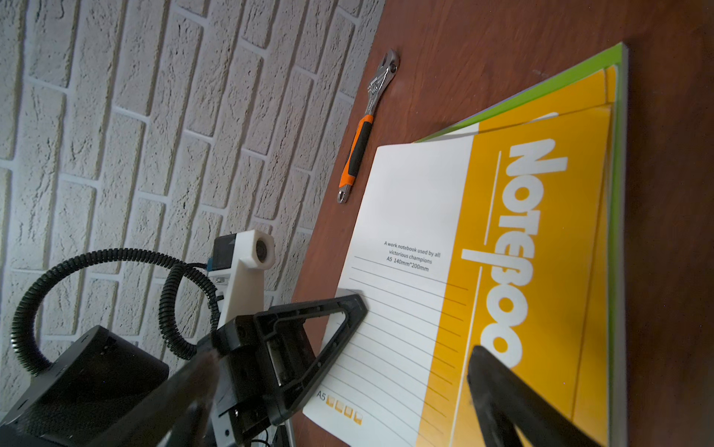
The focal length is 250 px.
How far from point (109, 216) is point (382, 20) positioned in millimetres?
531

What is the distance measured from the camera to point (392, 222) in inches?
8.48

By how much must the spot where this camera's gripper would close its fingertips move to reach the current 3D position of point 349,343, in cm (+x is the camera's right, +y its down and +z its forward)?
(0.3, 4.4, 11.1)

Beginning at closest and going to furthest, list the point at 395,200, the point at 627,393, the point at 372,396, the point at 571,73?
the point at 627,393 < the point at 571,73 < the point at 372,396 < the point at 395,200

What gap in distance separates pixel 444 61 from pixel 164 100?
0.407 metres

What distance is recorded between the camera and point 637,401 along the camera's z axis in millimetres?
96

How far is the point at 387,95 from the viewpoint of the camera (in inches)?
13.05

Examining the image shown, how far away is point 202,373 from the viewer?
0.277 ft

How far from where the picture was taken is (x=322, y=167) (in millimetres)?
515

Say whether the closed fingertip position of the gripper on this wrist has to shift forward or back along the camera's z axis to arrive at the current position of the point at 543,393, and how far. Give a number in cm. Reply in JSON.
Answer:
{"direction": "forward", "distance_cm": 2.3}

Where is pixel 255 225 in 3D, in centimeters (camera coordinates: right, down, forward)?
(-17.7, 1.1, 49.7)

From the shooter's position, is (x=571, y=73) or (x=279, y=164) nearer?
(x=571, y=73)

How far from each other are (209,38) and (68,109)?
0.219 meters

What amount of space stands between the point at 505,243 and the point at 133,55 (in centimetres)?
51.5

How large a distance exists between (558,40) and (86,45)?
0.538m

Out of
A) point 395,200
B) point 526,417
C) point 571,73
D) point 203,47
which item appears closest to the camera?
point 526,417

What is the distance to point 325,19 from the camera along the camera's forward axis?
17.70 inches

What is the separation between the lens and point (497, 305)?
143mm

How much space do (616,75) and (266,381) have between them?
0.261 m

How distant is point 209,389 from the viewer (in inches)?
3.52

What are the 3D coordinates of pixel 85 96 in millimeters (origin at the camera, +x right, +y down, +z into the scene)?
(-371, -164, 357)

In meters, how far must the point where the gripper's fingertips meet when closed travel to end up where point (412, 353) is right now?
0.098

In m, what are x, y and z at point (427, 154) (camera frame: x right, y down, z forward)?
(0.070, -0.051, 0.212)

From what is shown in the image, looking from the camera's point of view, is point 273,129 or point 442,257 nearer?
point 442,257

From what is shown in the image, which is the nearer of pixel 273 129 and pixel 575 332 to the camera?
pixel 575 332

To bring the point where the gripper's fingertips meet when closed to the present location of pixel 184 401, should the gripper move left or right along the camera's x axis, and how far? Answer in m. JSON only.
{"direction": "left", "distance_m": 0.049}

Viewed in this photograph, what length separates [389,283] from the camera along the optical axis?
20.0 cm
